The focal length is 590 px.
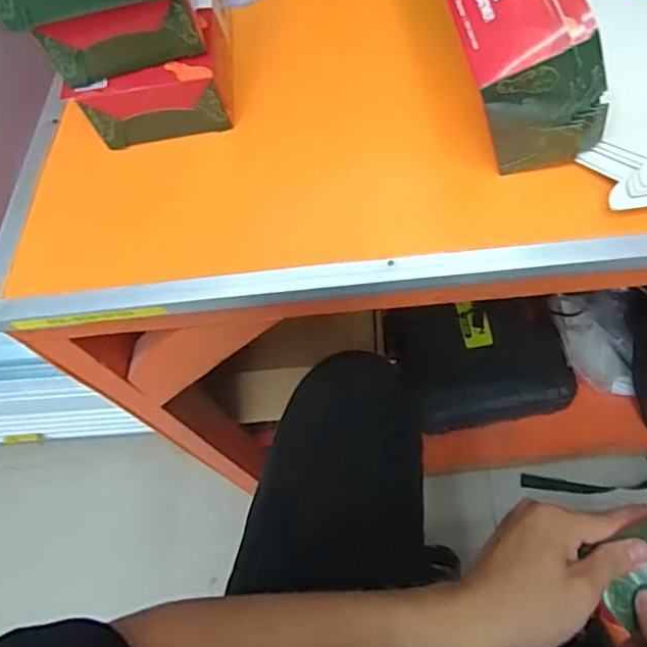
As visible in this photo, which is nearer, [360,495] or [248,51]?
[248,51]

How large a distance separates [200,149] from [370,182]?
6.02 inches

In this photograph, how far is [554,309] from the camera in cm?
104.1

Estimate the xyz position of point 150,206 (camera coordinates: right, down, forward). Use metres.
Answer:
(-0.146, -0.103, 0.520)

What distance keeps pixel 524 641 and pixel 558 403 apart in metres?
0.63

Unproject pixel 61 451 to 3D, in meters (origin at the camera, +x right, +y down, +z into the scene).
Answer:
(-0.518, 0.243, 1.338)

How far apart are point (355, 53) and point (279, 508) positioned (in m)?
0.46

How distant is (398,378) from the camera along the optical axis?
0.65 m

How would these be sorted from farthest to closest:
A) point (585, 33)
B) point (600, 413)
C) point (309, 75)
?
point (600, 413), point (309, 75), point (585, 33)

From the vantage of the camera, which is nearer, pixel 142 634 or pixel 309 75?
pixel 142 634

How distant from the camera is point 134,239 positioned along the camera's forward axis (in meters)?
0.52

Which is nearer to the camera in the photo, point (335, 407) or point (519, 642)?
point (519, 642)

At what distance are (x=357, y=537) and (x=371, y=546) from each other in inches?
1.11

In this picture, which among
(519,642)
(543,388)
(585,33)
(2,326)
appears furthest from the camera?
(543,388)

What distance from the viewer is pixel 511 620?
387 mm

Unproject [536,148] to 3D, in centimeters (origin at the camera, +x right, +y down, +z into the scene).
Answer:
(15.7, -12.9, 40.6)

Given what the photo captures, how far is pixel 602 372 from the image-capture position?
986 mm

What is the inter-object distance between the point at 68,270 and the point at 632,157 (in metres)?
0.45

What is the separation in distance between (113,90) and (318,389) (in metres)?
0.35

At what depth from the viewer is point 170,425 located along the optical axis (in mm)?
698

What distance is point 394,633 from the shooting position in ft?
1.32

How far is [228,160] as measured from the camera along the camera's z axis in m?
0.52

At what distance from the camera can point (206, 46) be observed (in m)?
0.47
